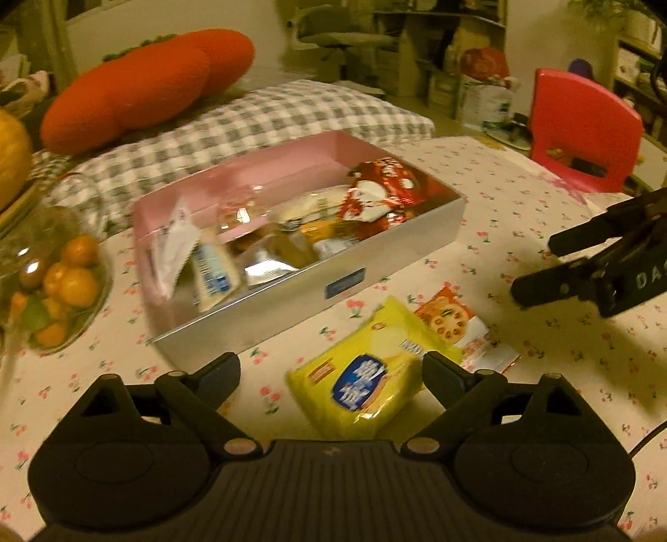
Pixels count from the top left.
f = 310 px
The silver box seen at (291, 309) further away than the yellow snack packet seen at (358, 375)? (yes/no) yes
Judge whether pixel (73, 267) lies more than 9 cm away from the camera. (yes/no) yes
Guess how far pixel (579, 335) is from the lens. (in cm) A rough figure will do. 18 cm
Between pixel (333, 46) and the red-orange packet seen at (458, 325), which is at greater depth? pixel (333, 46)
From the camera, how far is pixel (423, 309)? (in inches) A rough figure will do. 8 in
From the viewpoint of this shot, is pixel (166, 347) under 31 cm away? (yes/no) yes
